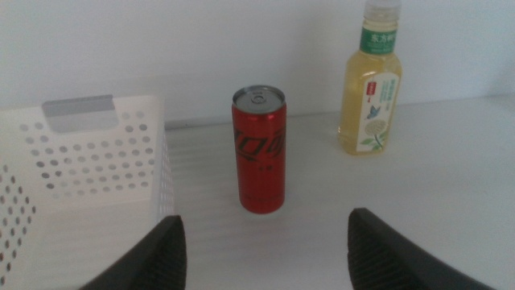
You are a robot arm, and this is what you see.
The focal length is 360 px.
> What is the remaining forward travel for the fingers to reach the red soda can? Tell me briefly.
Roughly 0.233 m.
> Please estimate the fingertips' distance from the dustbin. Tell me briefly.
Approximately 0.345 m.
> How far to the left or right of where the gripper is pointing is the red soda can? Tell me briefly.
About 0.002 m to the left.
